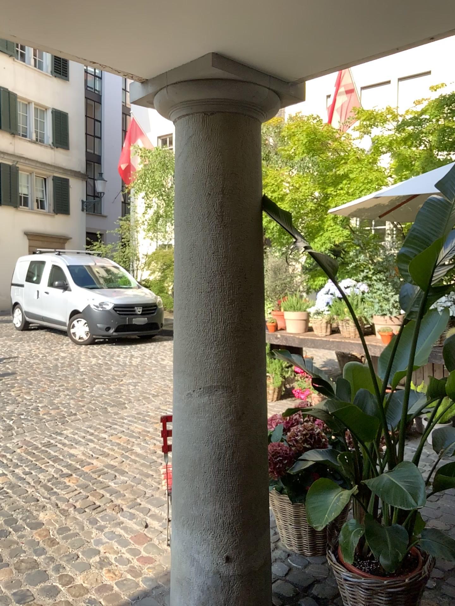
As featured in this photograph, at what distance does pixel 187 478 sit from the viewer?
6.35 ft

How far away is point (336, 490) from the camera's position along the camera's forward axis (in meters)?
1.74

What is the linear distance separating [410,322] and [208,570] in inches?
50.9

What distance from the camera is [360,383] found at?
212cm

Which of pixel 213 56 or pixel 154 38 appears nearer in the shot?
pixel 154 38

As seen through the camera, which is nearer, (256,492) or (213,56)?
(213,56)

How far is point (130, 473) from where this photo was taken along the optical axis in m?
3.62

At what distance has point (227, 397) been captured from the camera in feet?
6.18

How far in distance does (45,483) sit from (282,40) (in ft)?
10.5

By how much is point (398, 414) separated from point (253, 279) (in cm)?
80

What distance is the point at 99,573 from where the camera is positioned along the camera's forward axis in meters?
2.48

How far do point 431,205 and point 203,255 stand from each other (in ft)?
2.89

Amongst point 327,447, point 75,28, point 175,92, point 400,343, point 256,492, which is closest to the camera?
point 75,28

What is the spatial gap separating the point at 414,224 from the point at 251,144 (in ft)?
2.25

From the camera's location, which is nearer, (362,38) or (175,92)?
(362,38)

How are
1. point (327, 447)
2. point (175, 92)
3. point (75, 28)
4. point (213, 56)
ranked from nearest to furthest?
1. point (75, 28)
2. point (213, 56)
3. point (175, 92)
4. point (327, 447)

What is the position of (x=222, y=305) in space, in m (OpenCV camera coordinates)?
(-0.02, 0.02, 1.87)

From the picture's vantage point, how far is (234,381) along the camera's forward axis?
6.20ft

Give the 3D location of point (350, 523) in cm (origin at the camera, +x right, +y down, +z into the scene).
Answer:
(50, 90, 206)

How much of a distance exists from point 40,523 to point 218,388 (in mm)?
1810

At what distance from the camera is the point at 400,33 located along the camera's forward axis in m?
1.50

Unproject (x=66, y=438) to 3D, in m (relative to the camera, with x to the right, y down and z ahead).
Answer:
(-1.40, 1.18, 4.37)

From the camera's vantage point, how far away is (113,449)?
4.07 meters
